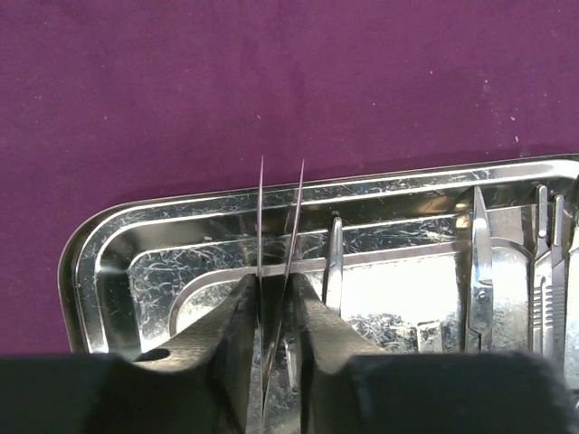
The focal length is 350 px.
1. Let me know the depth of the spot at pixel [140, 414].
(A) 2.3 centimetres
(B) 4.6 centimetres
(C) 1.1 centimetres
(B) 4.6 centimetres
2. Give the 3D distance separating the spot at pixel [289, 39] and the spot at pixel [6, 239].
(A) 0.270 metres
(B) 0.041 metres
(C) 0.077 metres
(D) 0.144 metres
(D) 0.144 metres
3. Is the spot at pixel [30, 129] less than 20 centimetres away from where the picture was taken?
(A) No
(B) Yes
(B) Yes
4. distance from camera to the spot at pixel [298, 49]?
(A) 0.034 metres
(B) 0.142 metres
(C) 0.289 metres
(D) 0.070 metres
(B) 0.142 metres
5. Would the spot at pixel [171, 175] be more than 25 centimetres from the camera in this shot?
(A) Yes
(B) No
(B) No
